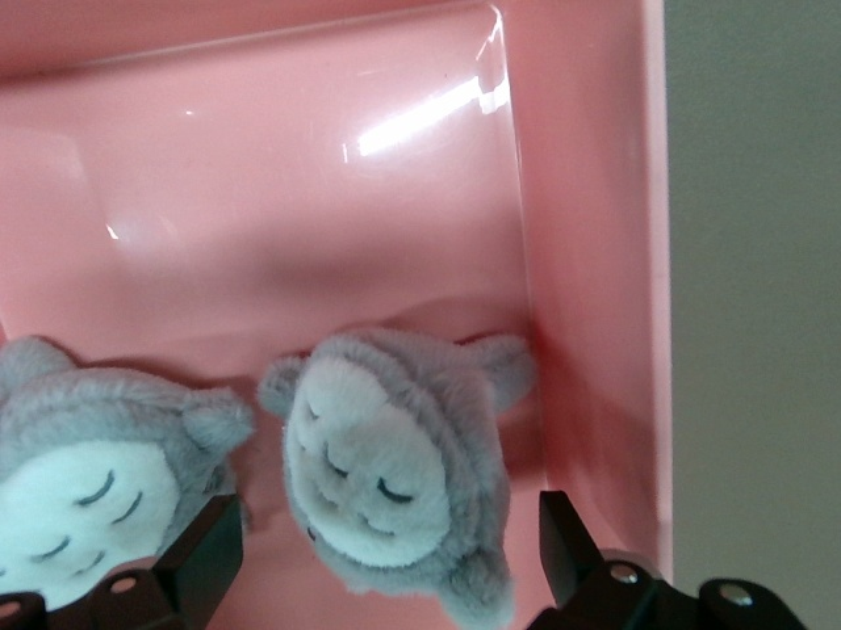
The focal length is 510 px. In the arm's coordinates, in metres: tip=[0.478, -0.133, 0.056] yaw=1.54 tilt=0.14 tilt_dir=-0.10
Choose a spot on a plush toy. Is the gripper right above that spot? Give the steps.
Plush toy: pixel (398, 491)
Spot straight below the gripper: (390, 501)
Error right in the picture ~ 0.004 m
Error up in the picture ~ 0.011 m
Picture right, in the arm's axes = (cos(yaw), sin(yaw)) = (cos(1.54), sin(1.54)) = (0.031, 1.000)
Picture up, in the arm's axes = (-sin(yaw), cos(yaw)) = (-1.000, 0.031)
Move = error right * picture right + error up * picture up = 0.004 * (0.031, 1.000) + 0.011 * (-1.000, 0.031) = (-0.011, 0.004) m
Target = tip + move = (0.478, -0.133) + (-0.011, 0.004) = (0.467, -0.129) m
Distance to move = sqrt((-0.011)**2 + 0.004**2) = 0.012 m
Lined up (within 0.02 m)? 0.012 < 0.02, so yes
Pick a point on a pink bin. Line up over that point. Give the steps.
Pink bin: pixel (243, 180)
Spot straight below the gripper: (390, 501)
Error right in the picture ~ -0.056 m
Error up in the picture ~ 0.101 m
Picture right, in the arm's axes = (cos(yaw), sin(yaw)) = (cos(1.54), sin(1.54)) = (0.031, 1.000)
Picture up, in the arm's axes = (-sin(yaw), cos(yaw)) = (-1.000, 0.031)
Move = error right * picture right + error up * picture up = -0.056 * (0.031, 1.000) + 0.101 * (-1.000, 0.031) = (-0.103, -0.053) m
Target = tip + move = (0.478, -0.133) + (-0.103, -0.053) = (0.375, -0.186) m
Distance to move = sqrt((-0.103)**2 + (-0.053)**2) = 0.116 m
Lined up before moving (within 0.02 m)? 0.116 >= 0.02, so no
